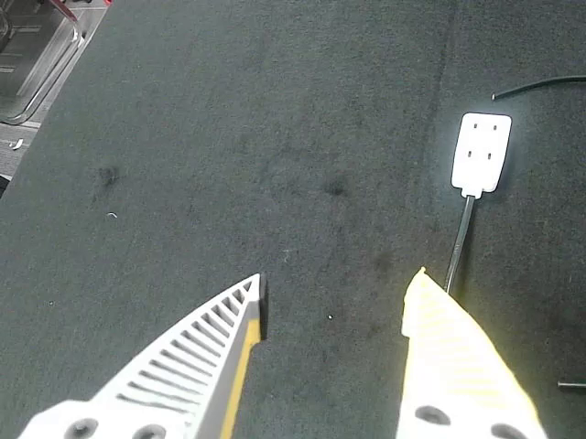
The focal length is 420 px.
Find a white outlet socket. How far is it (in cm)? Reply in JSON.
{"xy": [482, 152], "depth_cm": 26.9}
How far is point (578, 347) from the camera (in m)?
0.232
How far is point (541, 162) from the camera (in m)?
0.275
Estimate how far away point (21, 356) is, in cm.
34.0
